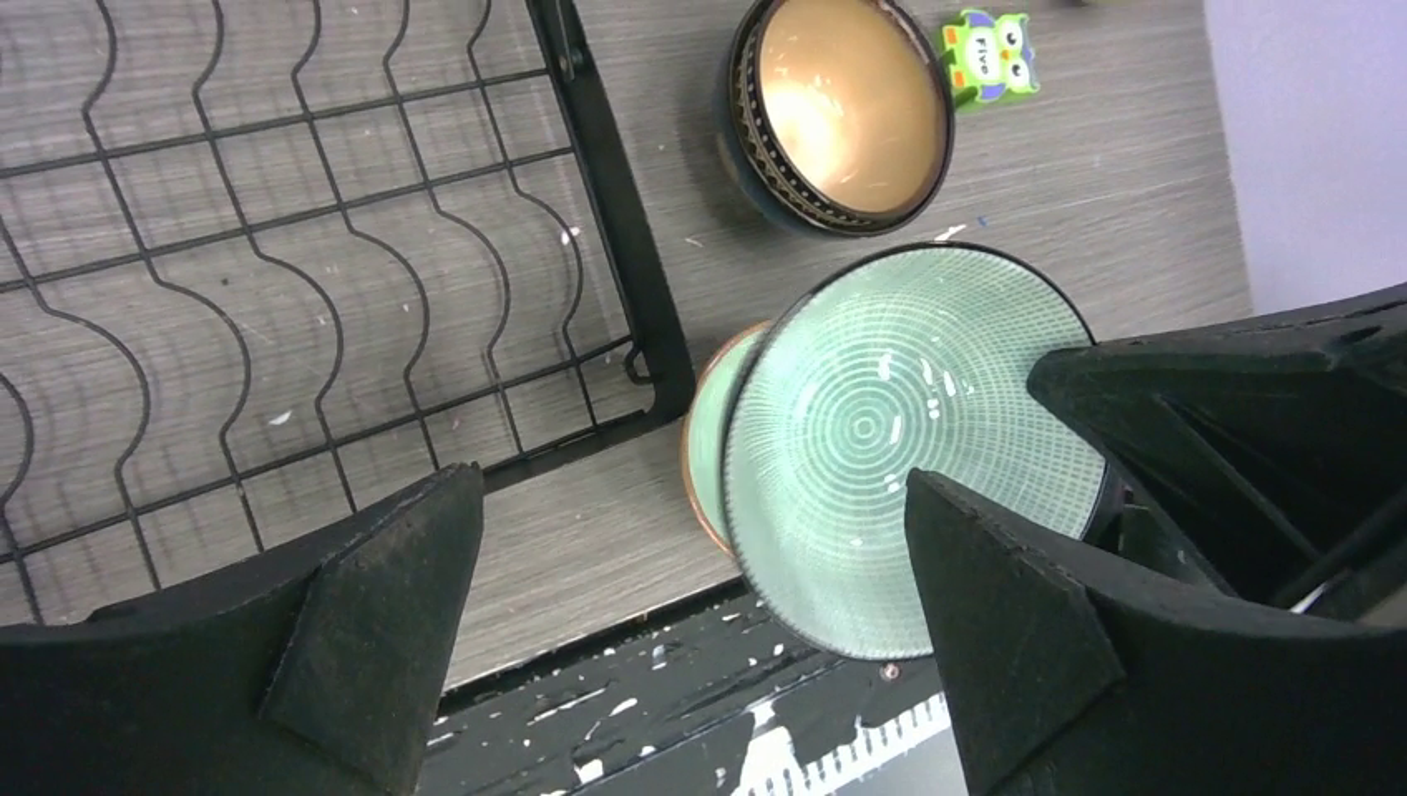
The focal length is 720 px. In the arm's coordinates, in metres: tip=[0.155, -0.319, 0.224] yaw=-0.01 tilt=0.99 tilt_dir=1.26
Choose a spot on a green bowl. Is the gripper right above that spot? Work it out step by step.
Green bowl: at (696, 446)
Spot straight below the gripper: (515, 461)
Gap right in the image ~ 0.066 m
Gap up in the image ~ 0.008 m
Image right, in the arm's axes = (cos(yaw), sin(yaw)) = (cos(-0.01), sin(-0.01)) = (1.000, -0.010)
Image up, in the arm's axes = (-sin(yaw), cos(yaw)) = (0.010, 1.000)
Move = gap right * image right + gap up * image up = 0.066 * (1.000, -0.010) + 0.008 * (0.010, 1.000) = (0.066, 0.007) m
New position = tip + move = (0.155, -0.319) + (0.066, 0.007) = (0.221, -0.312) m
Distance to move = sqrt(0.066**2 + 0.007**2) = 0.066 m
Lined up (within 0.02 m)? 0.066 >= 0.02, so no
